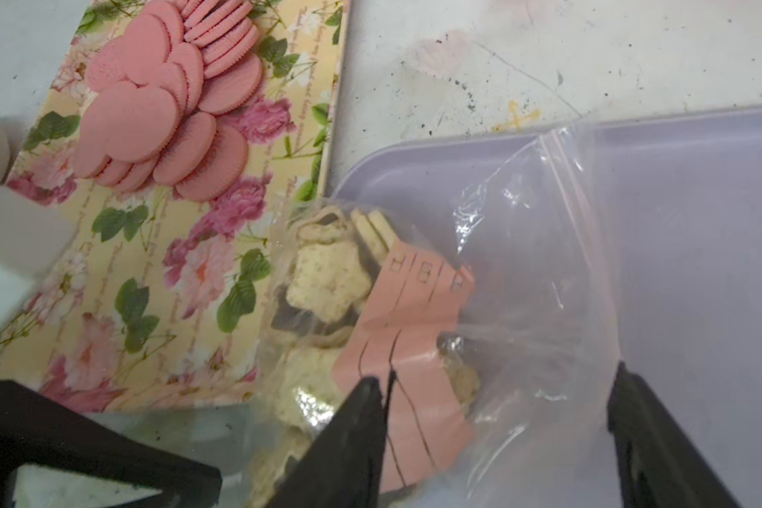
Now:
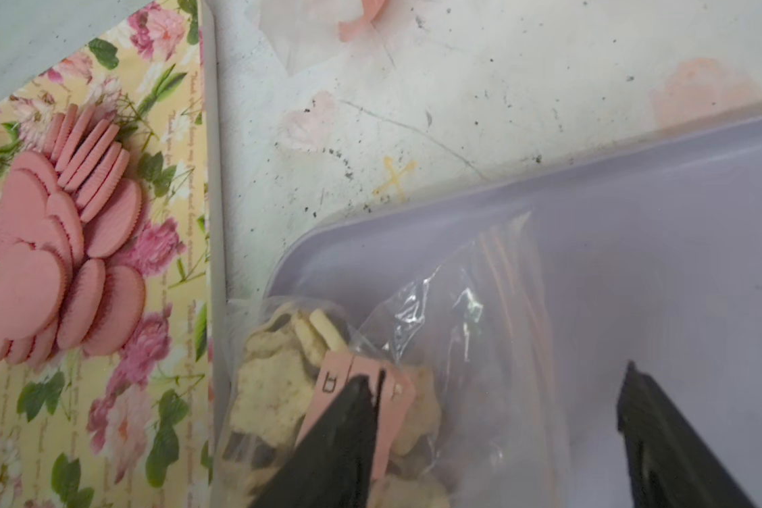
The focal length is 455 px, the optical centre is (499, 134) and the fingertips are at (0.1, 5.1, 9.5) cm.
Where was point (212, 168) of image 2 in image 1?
[341, 66]
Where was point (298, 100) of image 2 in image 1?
[431, 31]
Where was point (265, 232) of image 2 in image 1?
[376, 136]
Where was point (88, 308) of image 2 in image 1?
[194, 154]
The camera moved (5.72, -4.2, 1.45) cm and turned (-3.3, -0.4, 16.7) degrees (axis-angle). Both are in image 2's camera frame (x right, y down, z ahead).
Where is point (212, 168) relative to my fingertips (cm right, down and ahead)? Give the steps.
Same point in image 1: (341, 66)
Lens distortion: small
Corrected for the turn = (341, 66) rotated by (3.3, 0.4, -16.7) degrees = (327, 88)
Disparity in x = 327 - 212 = 115 px
Pixels from centre = 327 - 499 = -172 px
Depth = (focal length * move right - pixels from centre * move ahead) / disparity = (455 * 5.72 - (-172) * 1.45) / 115 = (2602.6 - (-249.4)) / 115 = 2852 / 115 = 24.8 cm
Right of the camera: about -15.7 cm
Down from the camera: about 1.7 cm
Offset = (right, down, depth) - fingertips = (-15.7, 1.7, 24.8) - (0.1, 5.1, 9.5) = (-15.8, -3.4, 15.3) cm
Between the fingers? no
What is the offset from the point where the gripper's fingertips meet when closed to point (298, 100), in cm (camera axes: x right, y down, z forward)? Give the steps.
Same point in image 1: (431, 31)
Lens distortion: small
Corrected for the turn = (431, 31) rotated by (3.3, 0.4, -16.7) degrees = (402, 27)
Disparity in x = 402 - 298 = 104 px
Pixels from centre = 402 - 499 = -97 px
Depth = (focal length * move right - pixels from centre * move ahead) / disparity = (455 * 5.72 - (-97) * 1.45) / 104 = (2602.6 - (-140.65)) / 104 = 2743.25 / 104 = 26.4 cm
Right of the camera: about -11.6 cm
Down from the camera: about -1.8 cm
Offset = (right, down, depth) - fingertips = (-11.6, -1.8, 26.4) - (0.1, 5.1, 9.5) = (-11.7, -6.9, 16.9) cm
Between the fingers? no
